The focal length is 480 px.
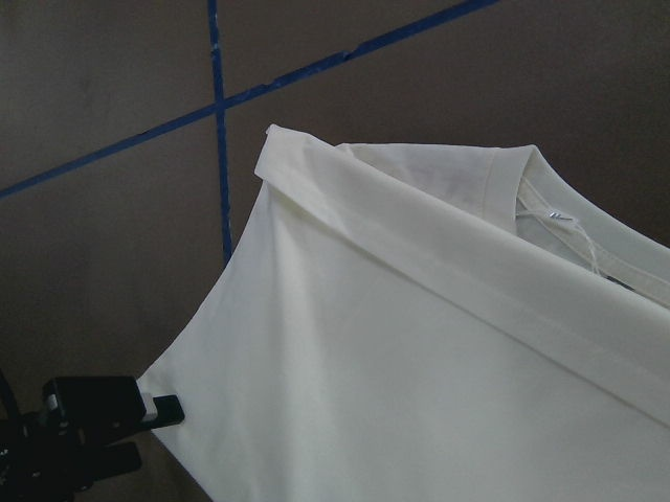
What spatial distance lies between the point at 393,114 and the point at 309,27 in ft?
0.37

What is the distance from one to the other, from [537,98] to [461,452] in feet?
0.74

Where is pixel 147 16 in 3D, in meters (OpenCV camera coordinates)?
(-0.192, -0.238, 0.491)

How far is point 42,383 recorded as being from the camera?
474 millimetres

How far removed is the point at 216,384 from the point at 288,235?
127 millimetres

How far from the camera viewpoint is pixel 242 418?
354mm

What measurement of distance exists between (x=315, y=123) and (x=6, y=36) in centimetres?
49.1

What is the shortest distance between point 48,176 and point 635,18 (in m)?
0.55

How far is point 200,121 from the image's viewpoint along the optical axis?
1.421 feet

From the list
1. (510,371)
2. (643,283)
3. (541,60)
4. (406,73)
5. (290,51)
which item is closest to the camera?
(643,283)

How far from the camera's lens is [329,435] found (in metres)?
0.32

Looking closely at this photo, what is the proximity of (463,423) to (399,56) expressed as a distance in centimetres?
25.7

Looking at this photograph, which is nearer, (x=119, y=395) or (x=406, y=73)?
(x=119, y=395)

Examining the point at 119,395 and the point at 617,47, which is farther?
the point at 119,395

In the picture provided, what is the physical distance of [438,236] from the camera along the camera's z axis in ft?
1.02

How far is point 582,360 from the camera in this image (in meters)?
0.27

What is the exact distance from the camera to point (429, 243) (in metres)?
0.31

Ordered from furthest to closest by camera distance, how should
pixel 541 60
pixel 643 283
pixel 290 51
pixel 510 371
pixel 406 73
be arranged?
pixel 290 51 → pixel 406 73 → pixel 541 60 → pixel 510 371 → pixel 643 283

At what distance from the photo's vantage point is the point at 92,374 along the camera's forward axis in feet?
1.46

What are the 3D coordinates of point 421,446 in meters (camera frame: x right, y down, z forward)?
(0.053, 0.122, 0.300)

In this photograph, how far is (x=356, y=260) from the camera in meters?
0.34

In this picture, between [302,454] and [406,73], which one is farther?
[406,73]

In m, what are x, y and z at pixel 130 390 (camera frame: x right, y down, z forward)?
(-0.140, 0.096, 0.328)
